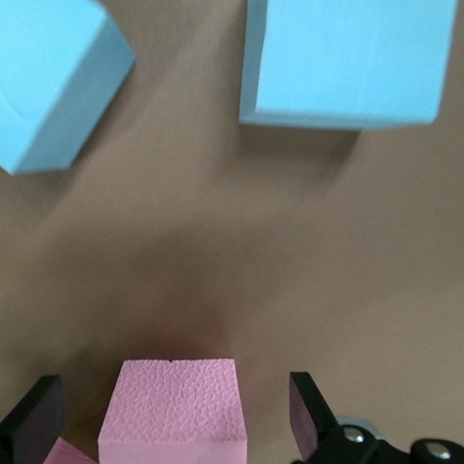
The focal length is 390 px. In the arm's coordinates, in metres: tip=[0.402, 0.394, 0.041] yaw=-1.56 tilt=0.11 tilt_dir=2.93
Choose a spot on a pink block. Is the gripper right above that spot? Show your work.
Pink block: at (174, 419)
Going straight down, the gripper lands at: (182, 332)
Error right in the image ≈ -0.001 m
Error up in the image ≈ -0.017 m
Image right, in the arm's axes = (cos(yaw), sin(yaw)) = (cos(-1.56), sin(-1.56)) = (0.011, -1.000)
Image up, in the arm's axes = (-sin(yaw), cos(yaw)) = (1.000, 0.011)
Move = error right × image right + error up × image up = -0.001 × (0.011, -1.000) + (-0.017) × (1.000, 0.011) = (-0.017, 0.001) m
New position = tip + move = (0.402, 0.394) + (-0.017, 0.001) = (0.385, 0.395) m
Length of the move = √((-0.017)² + 0.001²) = 0.017 m
Lined up (within 0.02 m)? 0.017 < 0.02, so yes
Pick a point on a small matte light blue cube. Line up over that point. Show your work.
Small matte light blue cube: at (331, 64)
Going straight down, the gripper lands at: (182, 332)
Error right in the image ≈ 0.053 m
Error up in the image ≈ 0.121 m
Image right, in the arm's axes = (cos(yaw), sin(yaw)) = (cos(-1.56), sin(-1.56)) = (0.011, -1.000)
Image up, in the arm's axes = (-sin(yaw), cos(yaw)) = (1.000, 0.011)
Move = error right × image right + error up × image up = 0.053 × (0.011, -1.000) + 0.121 × (1.000, 0.011) = (0.122, -0.052) m
New position = tip + move = (0.402, 0.394) + (0.122, -0.052) = (0.524, 0.342) m
Length of the move = √(0.122² + (-0.052)²) = 0.133 m
Lined up already (within 0.02 m)? 0.133 ≥ 0.02, so no
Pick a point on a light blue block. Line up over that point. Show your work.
Light blue block: at (19, 77)
Going straight down, the gripper lands at: (182, 332)
Error right in the image ≈ -0.046 m
Error up in the image ≈ 0.119 m
Image right, in the arm's axes = (cos(yaw), sin(yaw)) = (cos(-1.56), sin(-1.56)) = (0.011, -1.000)
Image up, in the arm's axes = (-sin(yaw), cos(yaw)) = (1.000, 0.011)
Move = error right × image right + error up × image up = -0.046 × (0.011, -1.000) + 0.119 × (1.000, 0.011) = (0.118, 0.047) m
New position = tip + move = (0.402, 0.394) + (0.118, 0.047) = (0.520, 0.441) m
Length of the move = √(0.118² + 0.047²) = 0.127 m
Lined up already (within 0.02 m)? 0.127 ≥ 0.02, so no
